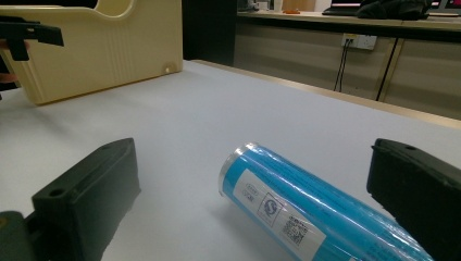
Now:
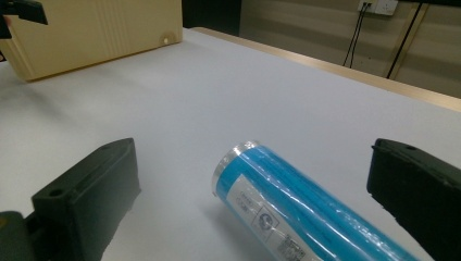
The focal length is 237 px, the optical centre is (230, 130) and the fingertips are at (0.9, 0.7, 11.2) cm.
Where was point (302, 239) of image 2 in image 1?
[305, 217]
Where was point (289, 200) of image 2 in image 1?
[291, 186]
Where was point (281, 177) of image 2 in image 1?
[282, 169]
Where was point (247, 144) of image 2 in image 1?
[248, 144]
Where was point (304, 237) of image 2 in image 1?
[307, 215]
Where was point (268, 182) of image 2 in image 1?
[270, 173]
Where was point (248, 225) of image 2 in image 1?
[254, 214]
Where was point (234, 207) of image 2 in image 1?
[240, 199]
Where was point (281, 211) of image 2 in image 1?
[284, 197]
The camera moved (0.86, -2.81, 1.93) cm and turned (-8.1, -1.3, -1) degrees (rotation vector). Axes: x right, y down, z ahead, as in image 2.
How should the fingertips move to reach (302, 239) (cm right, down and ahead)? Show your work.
Same point in image 1: (305, 217)
Lens distortion: small
Corrected for the turn = (305, 217) rotated by (8.1, 1.3, 1) degrees = (307, 182)
Parallax in y = 182 - 239 = -57 px
Pixels from centre = 182 - 130 = 52 px
Depth = (focal length * move down - pixels from centre * move ahead) / parallax = (237 * (-2.81) - 52 * 1.93) / (-57) = (-665.97 - 100.36) / (-57) = -766.33 / (-57) = 13.4 cm
Right of the camera = (x - centre x) * depth / focal length = (302 - 230) * 13.4 / 237 = 4.1 cm
Down from the camera = (y - centre y) * depth / focal length = (239 - 130) * 13.4 / 237 = 6.2 cm
Offset = (right, down, depth) - fingertips = (4.1, 6.2, 13.4) - (0.9, 0.7, 11.2) = (3.2, 5.5, 2.2) cm
Would the fingertips close on that exact spot? no
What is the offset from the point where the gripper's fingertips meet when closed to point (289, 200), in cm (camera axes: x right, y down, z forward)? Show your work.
Same point in image 1: (291, 186)
Lens distortion: small
Corrected for the turn = (291, 186) rotated by (8.1, 1.3, 1) degrees = (295, 153)
Parallax in y = 153 - 200 = -47 px
Pixels from centre = 153 - 130 = 23 px
Depth = (focal length * move down - pixels from centre * move ahead) / parallax = (237 * (-2.81) - 23 * 1.93) / (-47) = (-665.97 - 44.39) / (-47) = -710.36 / (-47) = 15.1 cm
Right of the camera = (x - centre x) * depth / focal length = (289 - 230) * 15.1 / 237 = 3.8 cm
Down from the camera = (y - centre y) * depth / focal length = (200 - 130) * 15.1 / 237 = 4.5 cm
Offset = (right, down, depth) - fingertips = (3.8, 4.5, 15.1) - (0.9, 0.7, 11.2) = (2.9, 3.8, 3.9) cm
Would the fingertips close on that exact spot? no
